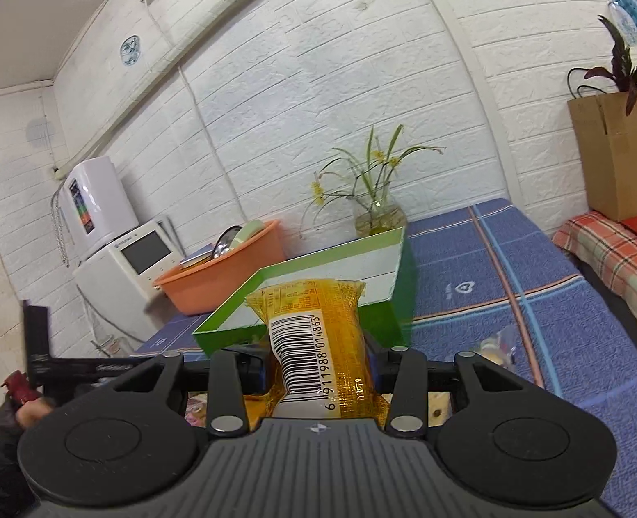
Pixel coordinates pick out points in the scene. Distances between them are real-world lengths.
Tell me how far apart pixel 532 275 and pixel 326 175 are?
1.625ft

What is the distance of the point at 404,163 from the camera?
64.2 cm

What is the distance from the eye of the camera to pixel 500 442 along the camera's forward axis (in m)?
0.044

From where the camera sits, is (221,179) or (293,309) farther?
(221,179)

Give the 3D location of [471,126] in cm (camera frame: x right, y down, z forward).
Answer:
(33.0, -28.5, 55.6)

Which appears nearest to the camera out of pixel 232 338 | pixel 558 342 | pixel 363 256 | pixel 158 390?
pixel 158 390

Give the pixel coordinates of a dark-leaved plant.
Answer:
(619, 65)

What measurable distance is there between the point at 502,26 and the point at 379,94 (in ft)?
1.131

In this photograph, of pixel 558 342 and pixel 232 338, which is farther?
pixel 232 338

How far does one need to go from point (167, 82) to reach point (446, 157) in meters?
0.802

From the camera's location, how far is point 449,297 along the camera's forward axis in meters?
0.351

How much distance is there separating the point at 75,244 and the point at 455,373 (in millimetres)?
1199

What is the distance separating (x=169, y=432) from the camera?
4.8 cm

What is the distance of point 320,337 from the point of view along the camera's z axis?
107 mm

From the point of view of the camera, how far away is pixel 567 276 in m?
0.263

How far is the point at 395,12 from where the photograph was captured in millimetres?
493

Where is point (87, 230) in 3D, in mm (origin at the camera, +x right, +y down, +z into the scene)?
(-751, -91, 785)

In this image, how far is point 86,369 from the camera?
0.686 feet

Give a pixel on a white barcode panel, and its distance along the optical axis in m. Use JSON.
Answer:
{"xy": [318, 334], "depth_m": 0.108}
